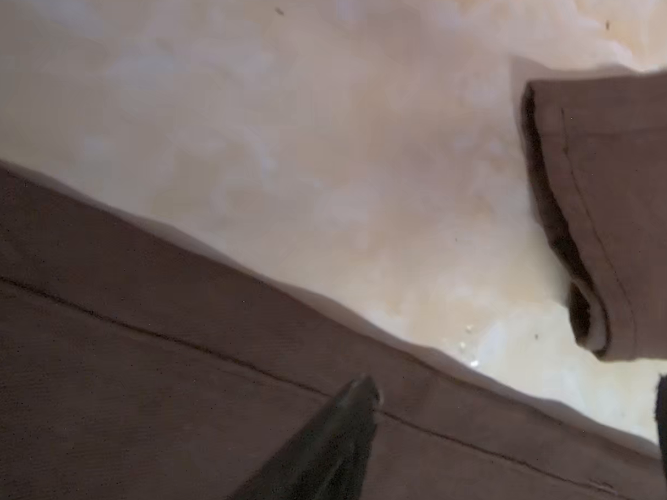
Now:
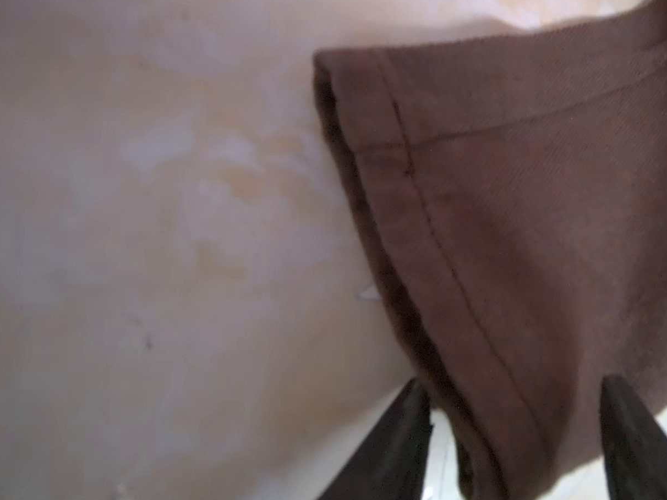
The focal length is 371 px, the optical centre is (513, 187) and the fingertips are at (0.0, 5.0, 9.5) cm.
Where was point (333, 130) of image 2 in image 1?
[531, 123]
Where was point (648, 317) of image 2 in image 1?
out of view
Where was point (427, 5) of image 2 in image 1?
[589, 63]
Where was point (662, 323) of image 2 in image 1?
out of view
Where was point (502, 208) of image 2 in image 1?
[618, 183]
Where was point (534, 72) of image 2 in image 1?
[646, 101]
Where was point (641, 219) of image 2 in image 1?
out of view
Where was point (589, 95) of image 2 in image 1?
out of view
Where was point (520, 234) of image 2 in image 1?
[629, 202]
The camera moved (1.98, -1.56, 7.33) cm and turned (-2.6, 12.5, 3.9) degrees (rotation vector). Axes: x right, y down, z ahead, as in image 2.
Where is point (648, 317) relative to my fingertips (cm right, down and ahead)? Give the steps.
In image 1: out of view, so can't triangulate
Depth ≈ 12.8 cm
Right of the camera ≈ 4.6 cm
Down from the camera ≈ 4.2 cm
From the fingertips = (right, down, depth) - fingertips = (4.6, 4.2, 12.8) - (0.0, 5.0, 9.5) = (4.6, -0.8, 3.3) cm
Is that point where the fingertips would close? no
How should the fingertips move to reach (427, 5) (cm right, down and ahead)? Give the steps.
In image 1: (589, 63)
Lens distortion: small
Without the rotation = (589, 63) rotated by (2.6, -12.5, -3.9) degrees = (499, 44)
Parallax in x = 499 - 427 = 72 px
Pixels from centre = 499 - 513 = -14 px
Depth = (focal length · move right - pixels from centre · move ahead) / parallax = (371 · 1.98 - (-14) · 7.33) / 72 = (734.58 - (-102.62)) / 72 = 837.2 / 72 = 11.6 cm
Right of the camera ≈ -2.7 cm
Down from the camera ≈ -5.3 cm
From the fingertips = (right, down, depth) - fingertips = (-2.7, -5.3, 11.6) - (0.0, 5.0, 9.5) = (-2.7, -10.3, 2.1) cm
Is that point where the fingertips would close? no
